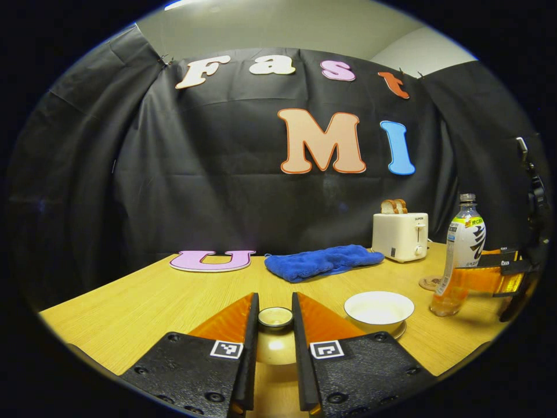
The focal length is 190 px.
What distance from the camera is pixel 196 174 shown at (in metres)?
0.690

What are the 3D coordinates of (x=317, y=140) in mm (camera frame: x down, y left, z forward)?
(-319, -160, 699)

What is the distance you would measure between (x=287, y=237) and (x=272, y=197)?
18.7 cm

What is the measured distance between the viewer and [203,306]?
253 mm

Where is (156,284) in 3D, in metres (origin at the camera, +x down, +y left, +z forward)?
(0.189, 0.270, 0.313)

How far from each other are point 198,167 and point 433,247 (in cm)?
110.2

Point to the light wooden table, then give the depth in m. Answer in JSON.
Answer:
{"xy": [138, 308], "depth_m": 0.193}

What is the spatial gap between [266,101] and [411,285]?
35.08 inches

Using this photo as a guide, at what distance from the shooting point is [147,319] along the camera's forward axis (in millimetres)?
171

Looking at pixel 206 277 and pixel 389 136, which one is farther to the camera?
pixel 389 136

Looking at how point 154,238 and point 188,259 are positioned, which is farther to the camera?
point 154,238

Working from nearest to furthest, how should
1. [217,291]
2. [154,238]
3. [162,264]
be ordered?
[217,291] → [162,264] → [154,238]

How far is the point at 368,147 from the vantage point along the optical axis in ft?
2.395

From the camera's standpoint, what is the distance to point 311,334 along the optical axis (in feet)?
0.250

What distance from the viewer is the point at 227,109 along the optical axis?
68.2cm

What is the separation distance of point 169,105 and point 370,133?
99.1cm

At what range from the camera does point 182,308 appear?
23.4cm

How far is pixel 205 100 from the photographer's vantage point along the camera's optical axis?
678 mm

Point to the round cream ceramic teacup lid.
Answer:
(275, 318)
